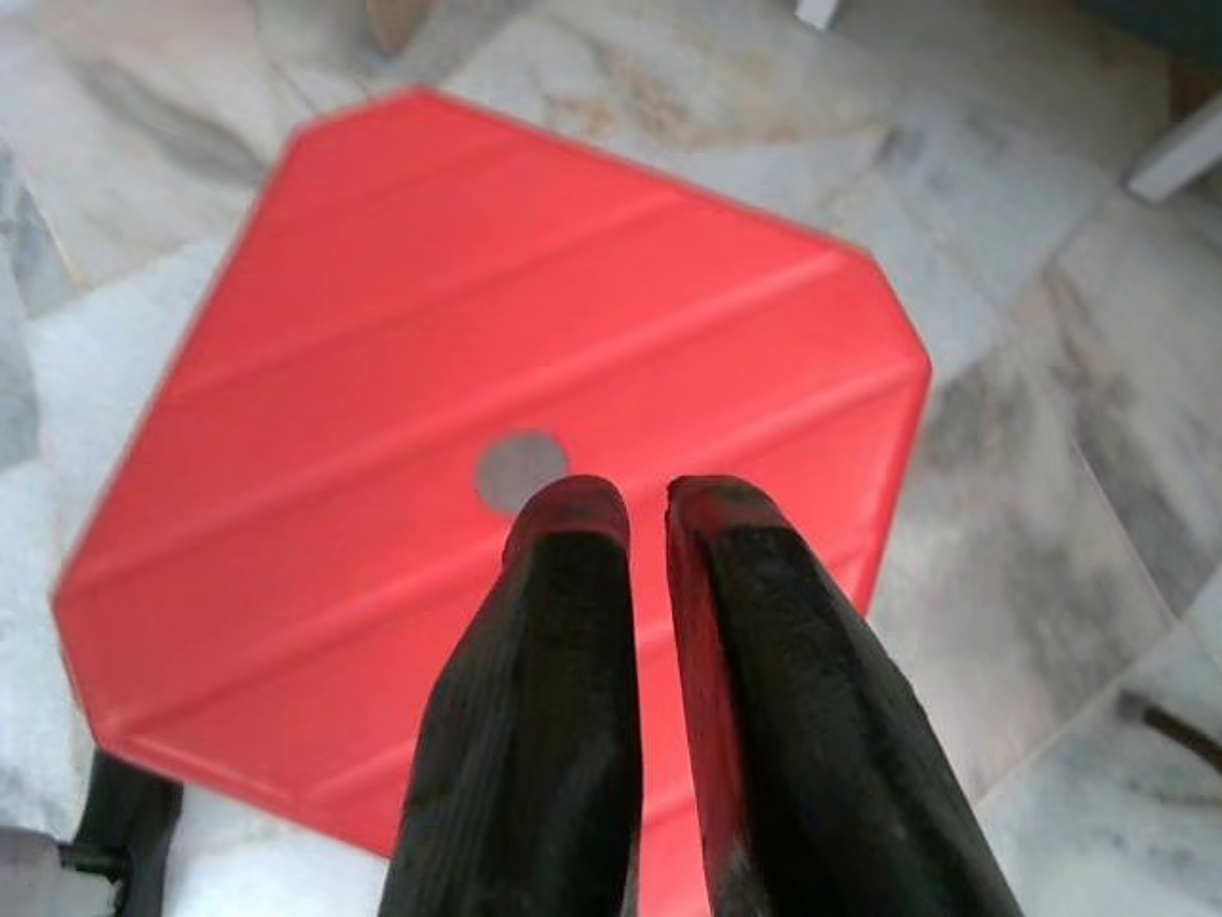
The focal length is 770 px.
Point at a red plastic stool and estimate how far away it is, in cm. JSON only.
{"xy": [464, 304], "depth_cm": 28.3}
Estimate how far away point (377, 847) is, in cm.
23.7
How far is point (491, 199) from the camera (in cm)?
29.4
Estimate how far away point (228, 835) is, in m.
0.626
